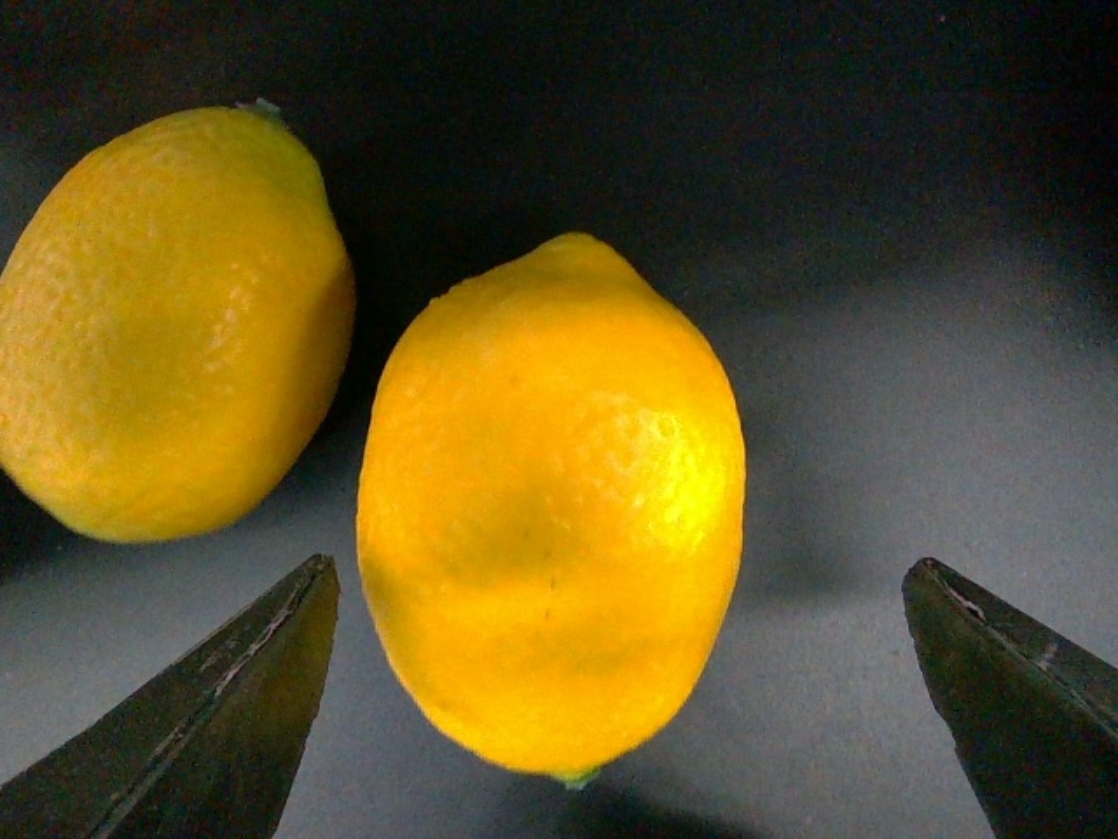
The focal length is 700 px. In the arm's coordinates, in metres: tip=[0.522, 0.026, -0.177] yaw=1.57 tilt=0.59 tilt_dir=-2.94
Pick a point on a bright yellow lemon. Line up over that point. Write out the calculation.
Bright yellow lemon: at (551, 507)
Where the gripper would land: (614, 584)
Gap right in the picture ≈ -0.008 m
Gap up in the picture ≈ 0.011 m
Picture right, in the arm's axes = (cos(yaw), sin(yaw)) = (cos(1.57), sin(1.57)) = (0.001, 1.000)
Picture up, in the arm's axes = (-sin(yaw), cos(yaw)) = (-1.000, 0.001)
Move = gap right × picture right + gap up × picture up = -0.008 × (0.001, 1.000) + 0.011 × (-1.000, 0.001) = (-0.011, -0.008) m
Goal = tip + move = (0.522, 0.026) + (-0.011, -0.008) = (0.511, 0.018) m
Distance to move = √((-0.011)² + (-0.008)²) = 0.014 m
Lined up before the move (within 0.02 m)? 0.014 < 0.02, so yes
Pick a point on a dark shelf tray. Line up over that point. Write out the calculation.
Dark shelf tray: at (910, 350)
Where the gripper would land: (614, 584)
Gap right in the picture ≈ 0.058 m
Gap up in the picture ≈ 0.041 m
Picture right, in the arm's axes = (cos(yaw), sin(yaw)) = (cos(1.57), sin(1.57)) = (0.001, 1.000)
Picture up, in the arm's axes = (-sin(yaw), cos(yaw)) = (-1.000, 0.001)
Move = gap right × picture right + gap up × picture up = 0.058 × (0.001, 1.000) + 0.041 × (-1.000, 0.001) = (-0.041, 0.058) m
Goal = tip + move = (0.522, 0.026) + (-0.041, 0.058) = (0.481, 0.084) m
Distance to move = √((-0.041)² + 0.058²) = 0.071 m
Lined up before the move (within 0.02 m)? 0.071 ≥ 0.02, so no
